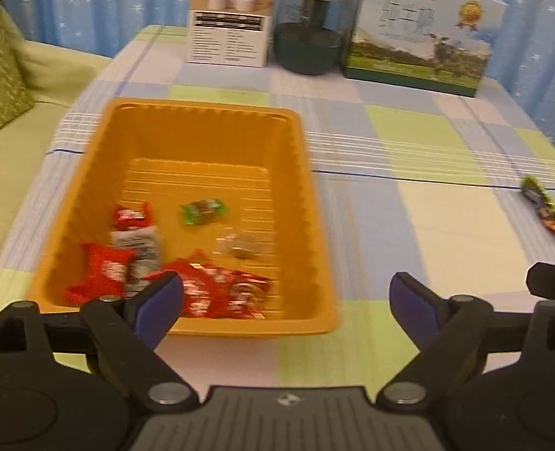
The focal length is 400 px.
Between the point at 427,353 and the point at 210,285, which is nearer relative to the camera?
the point at 427,353

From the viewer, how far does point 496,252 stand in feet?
1.345

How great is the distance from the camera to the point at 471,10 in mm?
557

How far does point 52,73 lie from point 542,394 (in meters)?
1.264

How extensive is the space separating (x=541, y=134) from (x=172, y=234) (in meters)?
0.675

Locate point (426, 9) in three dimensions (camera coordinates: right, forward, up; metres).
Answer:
(0.248, 0.561, 0.353)

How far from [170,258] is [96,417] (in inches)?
11.96

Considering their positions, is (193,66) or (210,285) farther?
(193,66)

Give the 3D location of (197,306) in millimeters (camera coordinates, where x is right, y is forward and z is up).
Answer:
(-58, 284, -60)

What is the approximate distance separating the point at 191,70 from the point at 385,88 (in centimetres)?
32.8

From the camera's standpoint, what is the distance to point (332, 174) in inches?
18.35

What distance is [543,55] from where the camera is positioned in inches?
28.85

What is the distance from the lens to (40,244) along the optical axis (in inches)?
13.23

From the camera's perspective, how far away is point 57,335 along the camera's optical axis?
0.281ft

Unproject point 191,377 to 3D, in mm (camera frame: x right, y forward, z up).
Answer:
(-64, 281, -115)

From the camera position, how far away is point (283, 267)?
351 mm

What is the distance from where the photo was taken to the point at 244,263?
0.361 metres

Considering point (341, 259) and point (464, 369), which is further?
point (341, 259)

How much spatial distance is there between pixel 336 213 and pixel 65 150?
32.5 cm

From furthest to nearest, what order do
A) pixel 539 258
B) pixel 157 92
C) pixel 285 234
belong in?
pixel 157 92 → pixel 539 258 → pixel 285 234

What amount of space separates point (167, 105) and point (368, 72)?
15.31 inches

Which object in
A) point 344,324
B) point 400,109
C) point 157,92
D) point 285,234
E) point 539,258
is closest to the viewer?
point 344,324

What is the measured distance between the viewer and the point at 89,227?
0.315 meters
